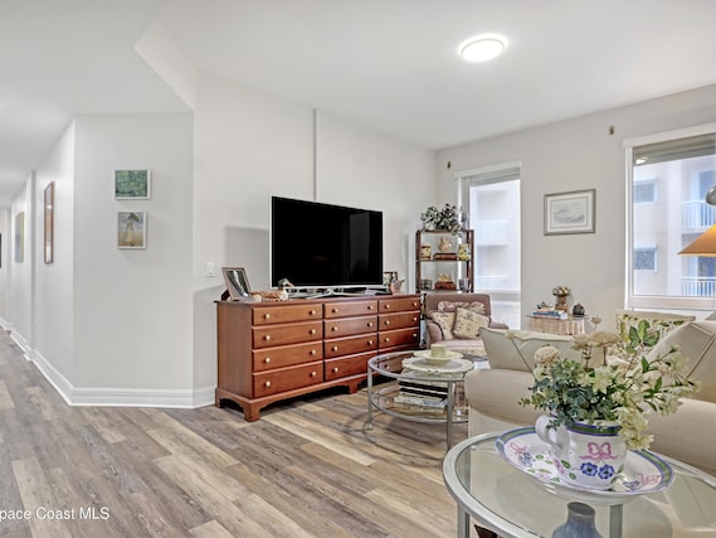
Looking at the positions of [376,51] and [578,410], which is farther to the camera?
[376,51]

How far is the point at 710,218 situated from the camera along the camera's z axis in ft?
12.7

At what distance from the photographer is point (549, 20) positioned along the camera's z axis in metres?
2.73

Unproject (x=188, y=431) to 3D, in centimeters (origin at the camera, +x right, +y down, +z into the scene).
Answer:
(-116, 111, 280)

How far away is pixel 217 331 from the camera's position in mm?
3434

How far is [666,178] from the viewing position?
162 inches

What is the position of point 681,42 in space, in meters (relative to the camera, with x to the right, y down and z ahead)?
(2.28, -1.60, 3.05)

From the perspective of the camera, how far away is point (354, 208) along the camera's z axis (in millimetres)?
4221

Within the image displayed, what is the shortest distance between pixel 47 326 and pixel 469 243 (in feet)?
15.7

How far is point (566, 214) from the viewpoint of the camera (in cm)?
458

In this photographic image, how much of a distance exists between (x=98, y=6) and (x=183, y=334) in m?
2.26

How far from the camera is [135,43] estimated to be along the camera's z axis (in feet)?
7.94

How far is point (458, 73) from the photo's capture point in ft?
11.4

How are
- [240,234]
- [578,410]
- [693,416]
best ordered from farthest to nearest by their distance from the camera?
[240,234] → [693,416] → [578,410]

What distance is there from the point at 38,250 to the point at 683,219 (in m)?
6.84

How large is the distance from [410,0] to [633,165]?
3047mm

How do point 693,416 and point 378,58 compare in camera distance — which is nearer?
point 693,416

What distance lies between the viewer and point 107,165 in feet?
11.2

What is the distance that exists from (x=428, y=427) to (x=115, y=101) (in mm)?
3378

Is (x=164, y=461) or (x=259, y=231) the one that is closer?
(x=164, y=461)

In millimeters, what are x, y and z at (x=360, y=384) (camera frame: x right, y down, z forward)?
(18, 1098, 3967)

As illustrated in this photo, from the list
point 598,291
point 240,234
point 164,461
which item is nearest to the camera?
point 164,461

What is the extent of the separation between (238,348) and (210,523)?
1.51 meters
